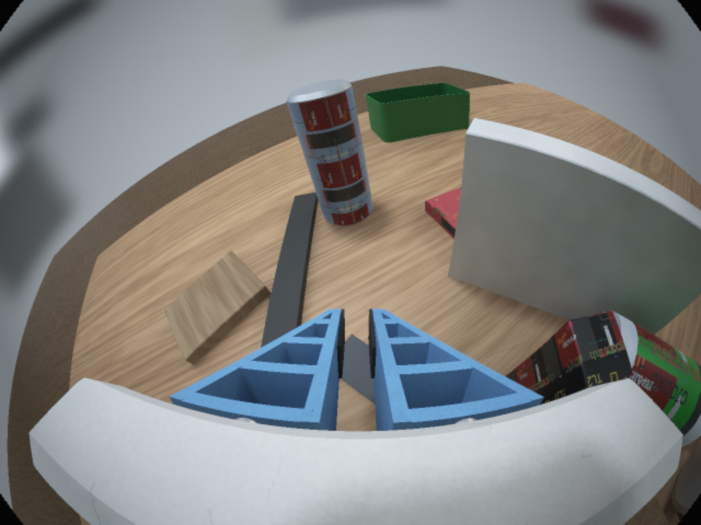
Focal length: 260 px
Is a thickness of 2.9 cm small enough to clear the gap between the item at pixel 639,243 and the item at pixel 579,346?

yes

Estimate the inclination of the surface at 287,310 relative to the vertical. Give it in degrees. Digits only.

90

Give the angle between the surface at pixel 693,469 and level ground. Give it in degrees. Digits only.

90

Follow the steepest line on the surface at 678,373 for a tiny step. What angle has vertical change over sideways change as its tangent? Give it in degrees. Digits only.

4

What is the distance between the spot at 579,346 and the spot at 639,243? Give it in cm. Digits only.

8.2

